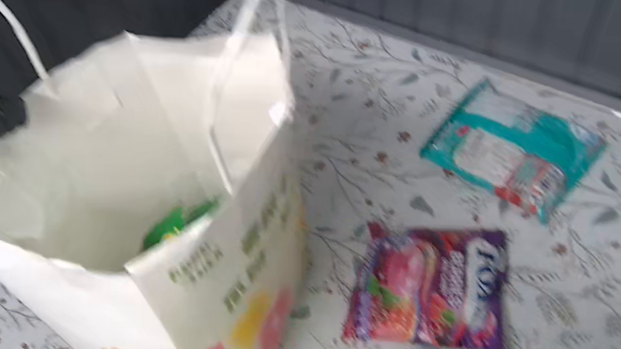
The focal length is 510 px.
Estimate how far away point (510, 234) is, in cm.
53.4
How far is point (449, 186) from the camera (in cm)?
57.8
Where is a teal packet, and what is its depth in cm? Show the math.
Location: (526, 155)
Edge pixels: (452, 112), (577, 183)
Span in pixels = √((577 − 452)² + (183 − 112)²) = 144 px
Actual span ≈ 15.0 cm
Distance from the camera = focal length × actual span ÷ span in pixels = 510 × 15.0 ÷ 144 = 53.1 cm
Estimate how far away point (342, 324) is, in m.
0.513
